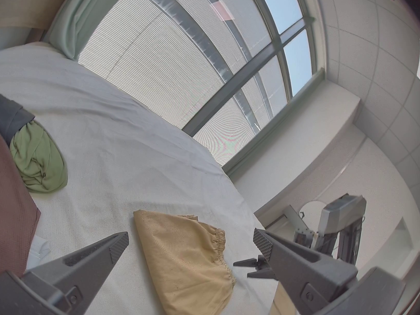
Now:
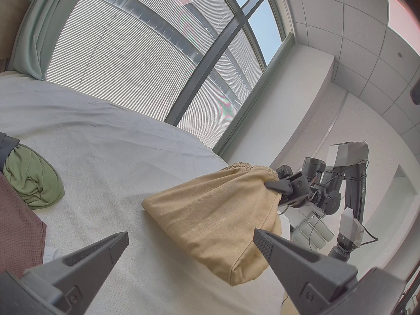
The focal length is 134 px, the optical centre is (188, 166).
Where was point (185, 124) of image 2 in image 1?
[200, 138]
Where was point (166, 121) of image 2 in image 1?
[183, 130]
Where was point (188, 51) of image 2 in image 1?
[218, 66]
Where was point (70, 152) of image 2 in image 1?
[82, 141]
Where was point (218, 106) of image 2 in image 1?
[237, 126]
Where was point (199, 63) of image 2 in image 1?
[227, 80]
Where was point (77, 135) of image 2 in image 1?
[94, 125]
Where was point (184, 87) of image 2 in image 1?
[208, 101]
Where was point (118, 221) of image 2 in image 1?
[115, 225]
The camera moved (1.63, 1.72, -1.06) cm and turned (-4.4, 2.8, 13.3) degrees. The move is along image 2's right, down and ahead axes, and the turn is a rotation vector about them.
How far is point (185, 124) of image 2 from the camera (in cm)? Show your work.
In image 1: (200, 138)
Lens distortion: small
With the camera's turn undone = (200, 138) rotated by (4.4, -2.8, -13.3) degrees = (186, 126)
Shift in y = 126 - 124 = 2 px, too small to triangulate
Depth ≈ 164.3 cm
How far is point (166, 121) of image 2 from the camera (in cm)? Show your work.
In image 1: (183, 130)
Lens distortion: small
With the camera's turn undone = (183, 130) rotated by (4.4, -2.8, -13.3) degrees = (167, 122)
Shift in x = 167 - 166 = 1 px, too small to triangulate
Depth ≈ 152.3 cm
